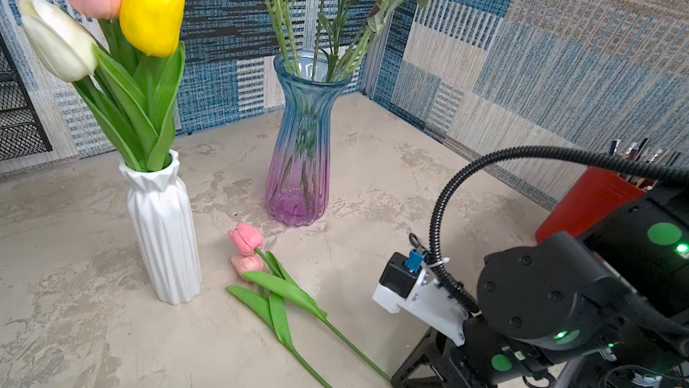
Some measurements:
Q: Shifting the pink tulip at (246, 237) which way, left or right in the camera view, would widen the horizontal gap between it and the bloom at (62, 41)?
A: Right
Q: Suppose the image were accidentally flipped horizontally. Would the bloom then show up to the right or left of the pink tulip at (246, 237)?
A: Right
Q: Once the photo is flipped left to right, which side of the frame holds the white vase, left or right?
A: Right
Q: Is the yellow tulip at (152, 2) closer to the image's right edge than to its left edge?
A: No
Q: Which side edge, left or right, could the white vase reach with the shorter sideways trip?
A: Left
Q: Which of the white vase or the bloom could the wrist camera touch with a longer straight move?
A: The white vase
